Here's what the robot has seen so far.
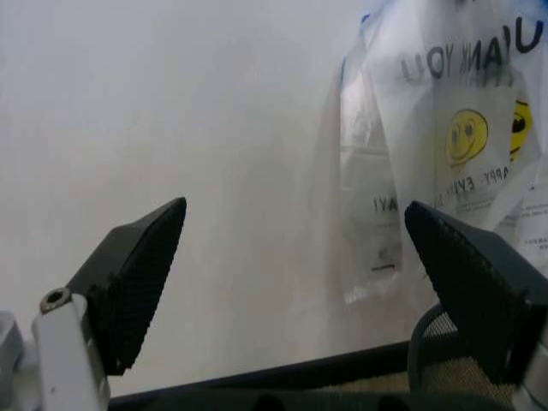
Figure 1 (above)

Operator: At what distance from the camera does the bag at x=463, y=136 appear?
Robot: about 40.3 cm
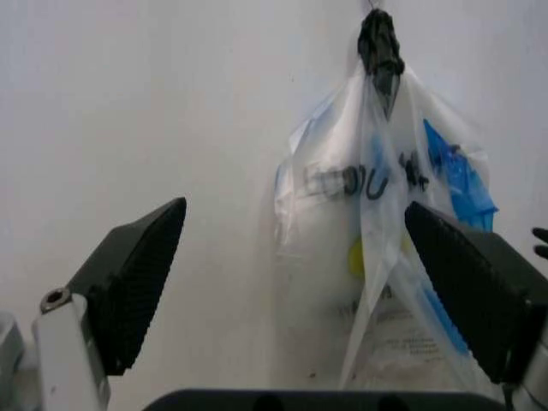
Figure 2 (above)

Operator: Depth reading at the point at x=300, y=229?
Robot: about 37.8 cm
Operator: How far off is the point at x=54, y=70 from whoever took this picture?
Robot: about 32.2 cm
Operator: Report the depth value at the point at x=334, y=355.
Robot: about 39.7 cm
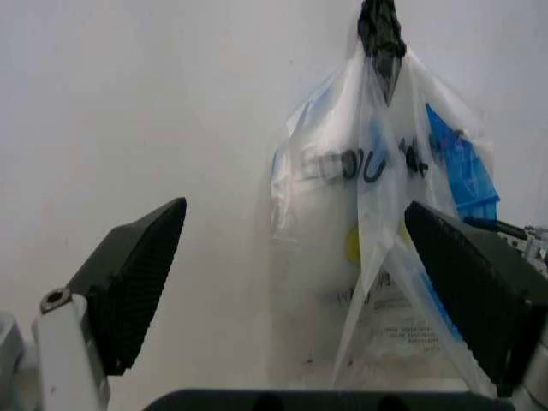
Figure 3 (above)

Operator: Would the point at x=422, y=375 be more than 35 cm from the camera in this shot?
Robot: yes
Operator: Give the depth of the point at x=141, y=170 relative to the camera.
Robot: about 36.6 cm
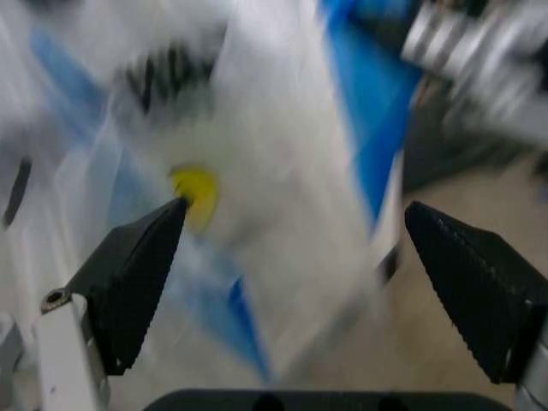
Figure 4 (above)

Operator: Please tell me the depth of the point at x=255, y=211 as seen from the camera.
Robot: about 30.2 cm
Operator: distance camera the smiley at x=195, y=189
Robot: about 25.9 cm
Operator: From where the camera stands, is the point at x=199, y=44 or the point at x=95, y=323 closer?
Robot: the point at x=95, y=323
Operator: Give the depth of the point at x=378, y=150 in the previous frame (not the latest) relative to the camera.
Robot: about 39.5 cm
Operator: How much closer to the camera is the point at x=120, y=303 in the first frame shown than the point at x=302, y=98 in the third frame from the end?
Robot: 32.4 cm
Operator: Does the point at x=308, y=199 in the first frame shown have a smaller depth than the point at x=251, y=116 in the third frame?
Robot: no
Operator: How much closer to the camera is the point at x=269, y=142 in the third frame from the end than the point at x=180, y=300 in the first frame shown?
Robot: 6.6 cm
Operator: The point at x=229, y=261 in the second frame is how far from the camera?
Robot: about 40.9 cm
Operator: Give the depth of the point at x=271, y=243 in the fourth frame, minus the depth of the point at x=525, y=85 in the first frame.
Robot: -8.2 cm
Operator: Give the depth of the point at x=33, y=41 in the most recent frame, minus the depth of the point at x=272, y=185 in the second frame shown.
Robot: -23.0 cm
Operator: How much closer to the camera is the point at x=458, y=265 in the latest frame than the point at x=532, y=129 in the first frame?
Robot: 32.2 cm
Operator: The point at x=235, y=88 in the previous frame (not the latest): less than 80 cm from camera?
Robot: yes
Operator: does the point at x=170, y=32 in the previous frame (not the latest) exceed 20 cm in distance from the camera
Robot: yes
